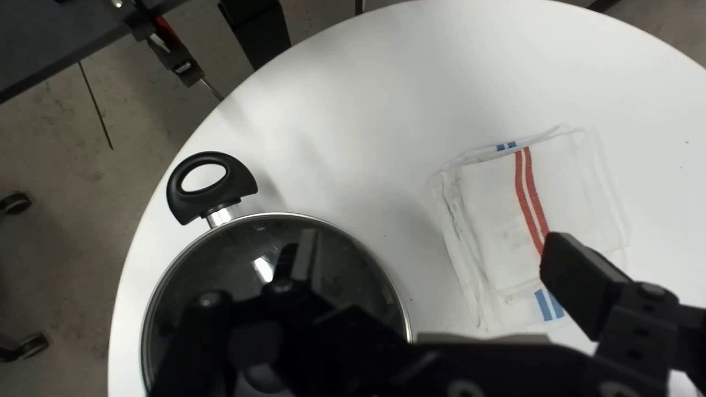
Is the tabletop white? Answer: Yes, the tabletop is white.
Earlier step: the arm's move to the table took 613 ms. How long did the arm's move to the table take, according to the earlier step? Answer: 613 ms
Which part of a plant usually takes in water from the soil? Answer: The roots
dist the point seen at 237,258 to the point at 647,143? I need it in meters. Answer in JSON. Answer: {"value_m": 0.512}
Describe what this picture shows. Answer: A robot gripper is over a round white table that holds a dark pan with a black handle and a folded white cloth with red and blue stripes.
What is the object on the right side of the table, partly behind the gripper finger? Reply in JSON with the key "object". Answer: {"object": "folded cloth"}
